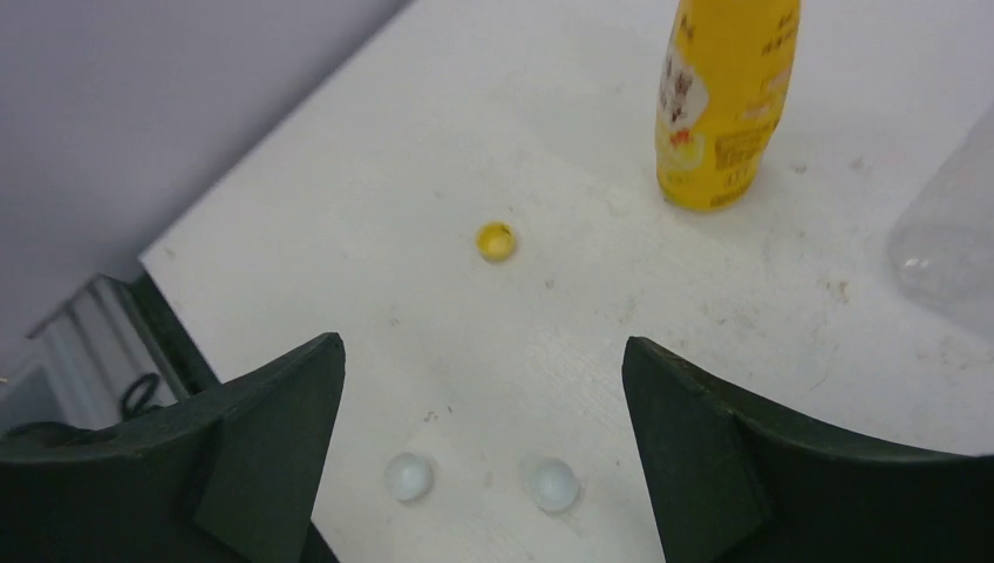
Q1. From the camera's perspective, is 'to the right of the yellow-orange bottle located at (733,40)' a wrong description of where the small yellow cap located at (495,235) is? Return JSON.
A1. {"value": "yes"}

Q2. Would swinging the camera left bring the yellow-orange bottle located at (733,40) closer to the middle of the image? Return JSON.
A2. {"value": "no"}

